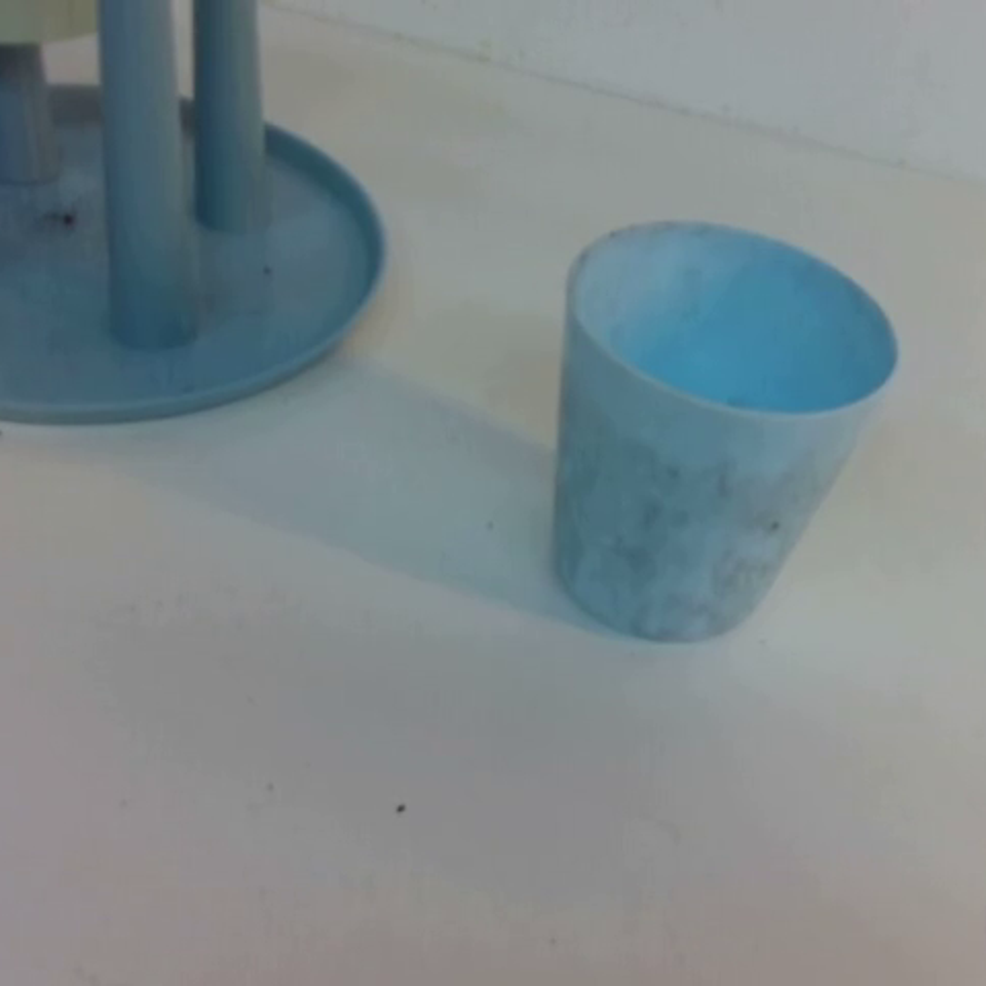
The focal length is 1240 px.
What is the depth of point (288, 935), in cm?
25.4
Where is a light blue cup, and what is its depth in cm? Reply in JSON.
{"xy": [709, 432], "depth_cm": 26.6}
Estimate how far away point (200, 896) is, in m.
0.256
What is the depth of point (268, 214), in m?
0.437
